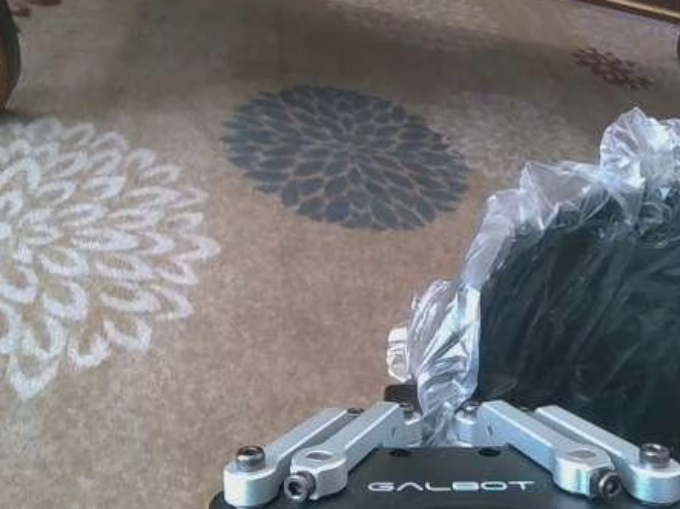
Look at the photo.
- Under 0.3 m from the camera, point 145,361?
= No
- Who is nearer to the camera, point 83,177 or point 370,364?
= point 370,364
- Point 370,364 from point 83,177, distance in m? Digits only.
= 0.422
